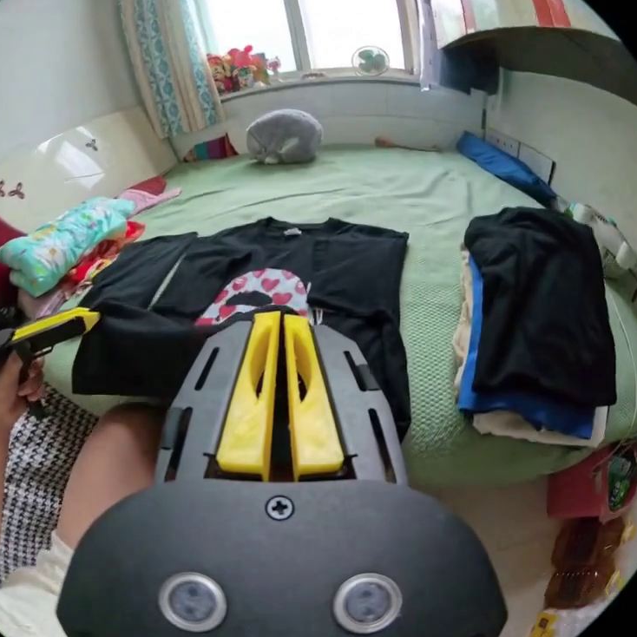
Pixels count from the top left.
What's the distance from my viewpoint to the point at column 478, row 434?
26.4 cm

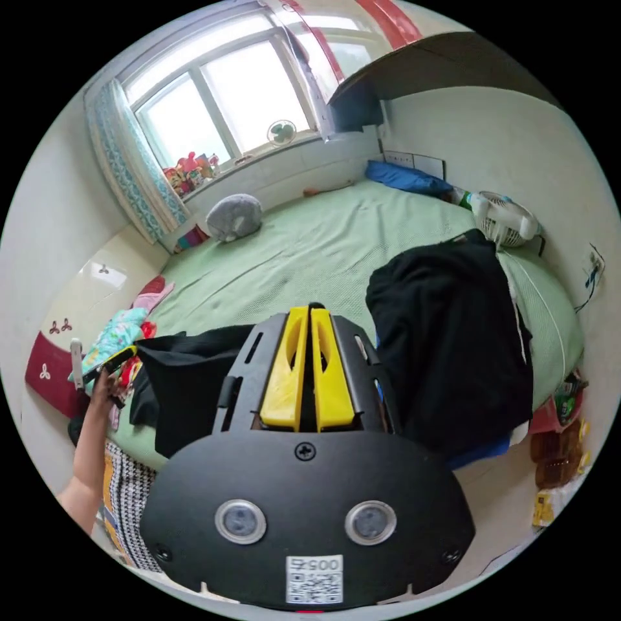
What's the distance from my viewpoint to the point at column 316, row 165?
113.6 cm

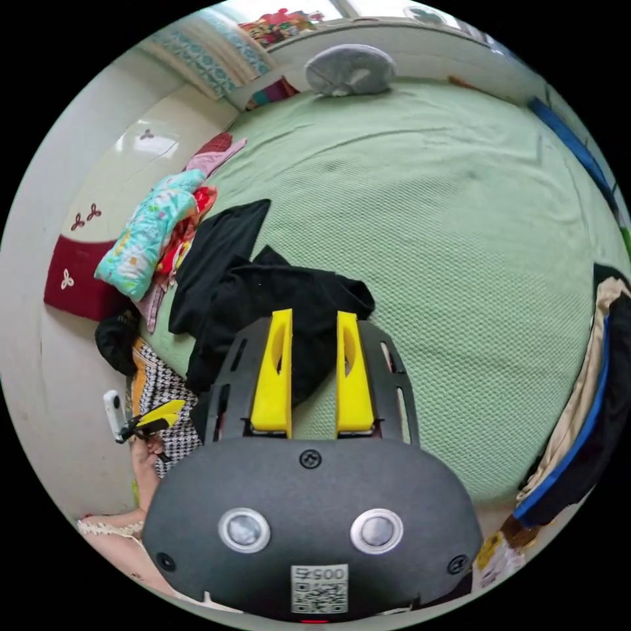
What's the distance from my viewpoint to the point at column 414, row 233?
23.8 cm

